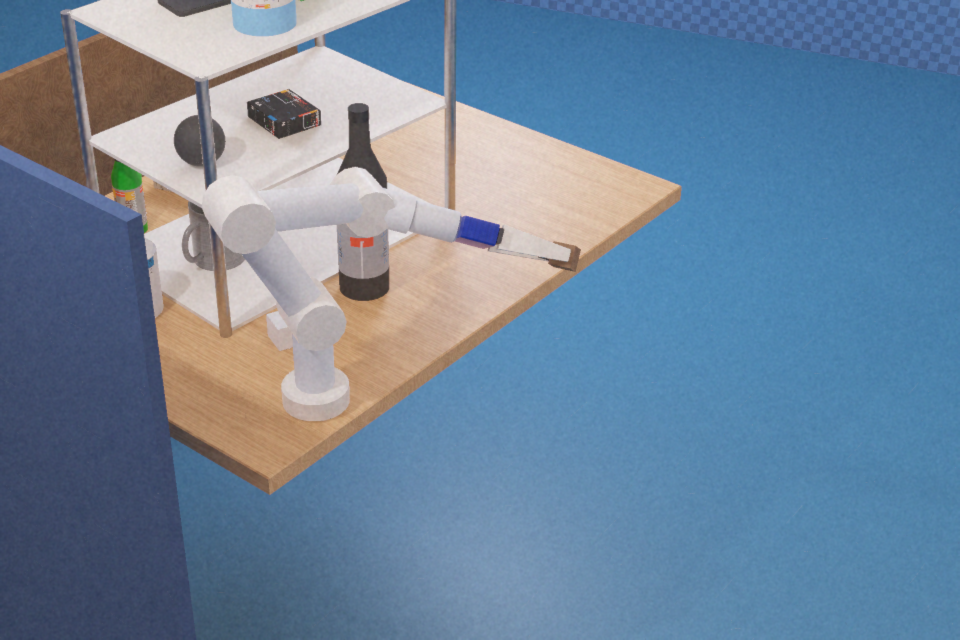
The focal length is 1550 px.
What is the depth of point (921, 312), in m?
3.622
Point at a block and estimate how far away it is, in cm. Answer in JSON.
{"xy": [279, 331], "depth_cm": 218.4}
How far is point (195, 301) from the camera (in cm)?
229.3
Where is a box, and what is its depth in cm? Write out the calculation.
Location: (284, 113)
Endpoints: (256, 122), (311, 105)
Size in the image = sqrt((311 - 256)^2 + (122 - 105)^2) = 58 px
True size ≈ 8.6 cm
Distance = focal length * true size / size in the image = 1550 * 8.6 / 58 = 229.8 cm
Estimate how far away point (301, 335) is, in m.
1.987
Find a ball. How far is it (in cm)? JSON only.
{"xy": [191, 140], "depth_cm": 217.2}
